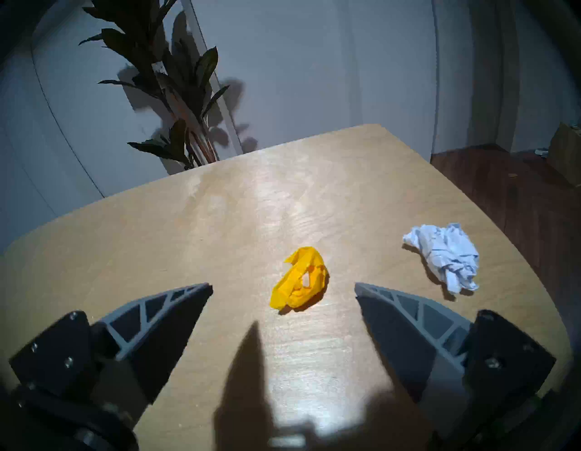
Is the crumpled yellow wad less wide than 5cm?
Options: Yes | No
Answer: Yes
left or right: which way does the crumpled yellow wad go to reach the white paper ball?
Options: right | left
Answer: right
